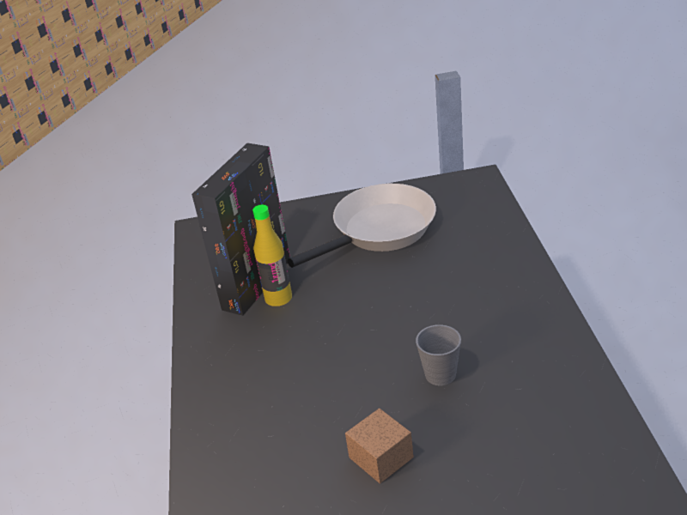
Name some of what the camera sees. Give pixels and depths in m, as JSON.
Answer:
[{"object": "cup", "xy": [438, 344], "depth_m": 1.633}, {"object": "pan", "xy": [377, 220], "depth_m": 2.063}]

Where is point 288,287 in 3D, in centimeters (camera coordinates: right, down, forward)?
(-11.6, 6.3, 184.9)

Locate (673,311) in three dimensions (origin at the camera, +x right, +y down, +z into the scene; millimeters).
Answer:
(1030, 167, 2700)

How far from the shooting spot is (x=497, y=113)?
3840 mm

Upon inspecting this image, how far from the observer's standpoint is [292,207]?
2.16 m

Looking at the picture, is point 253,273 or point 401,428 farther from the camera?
point 253,273

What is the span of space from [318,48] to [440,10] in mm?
768

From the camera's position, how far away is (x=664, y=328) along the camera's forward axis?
2644mm

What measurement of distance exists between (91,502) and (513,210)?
137.3 cm

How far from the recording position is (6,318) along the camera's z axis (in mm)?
3054

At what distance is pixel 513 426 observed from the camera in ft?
4.97

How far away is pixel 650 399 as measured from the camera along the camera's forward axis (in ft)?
7.96

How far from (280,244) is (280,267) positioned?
1.99 inches

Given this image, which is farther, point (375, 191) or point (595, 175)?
point (595, 175)

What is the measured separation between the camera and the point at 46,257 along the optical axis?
131.37 inches

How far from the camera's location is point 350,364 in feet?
5.53

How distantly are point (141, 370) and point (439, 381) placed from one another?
1.42 m

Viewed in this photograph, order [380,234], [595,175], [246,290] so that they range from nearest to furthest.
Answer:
[246,290]
[380,234]
[595,175]
